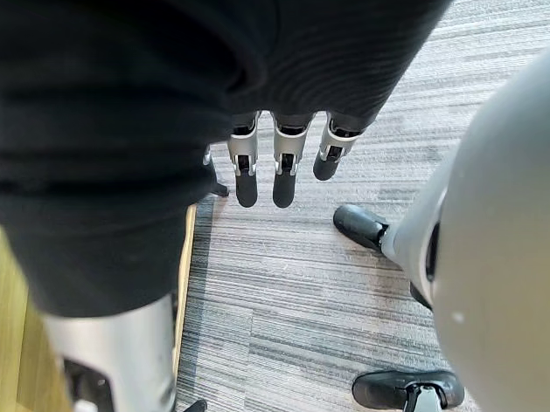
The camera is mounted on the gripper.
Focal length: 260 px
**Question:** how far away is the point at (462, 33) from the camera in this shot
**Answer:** Approximately 54.0cm.

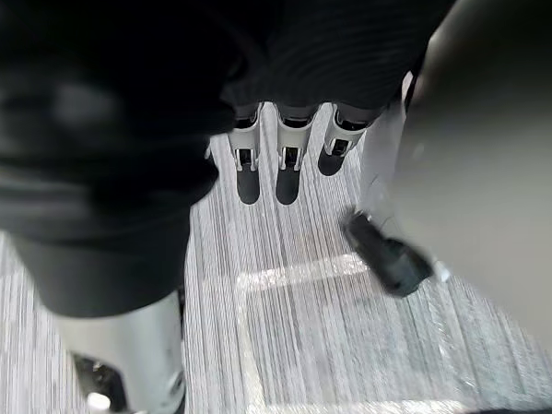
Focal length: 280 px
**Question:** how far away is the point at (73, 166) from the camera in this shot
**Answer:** Approximately 4.5cm.

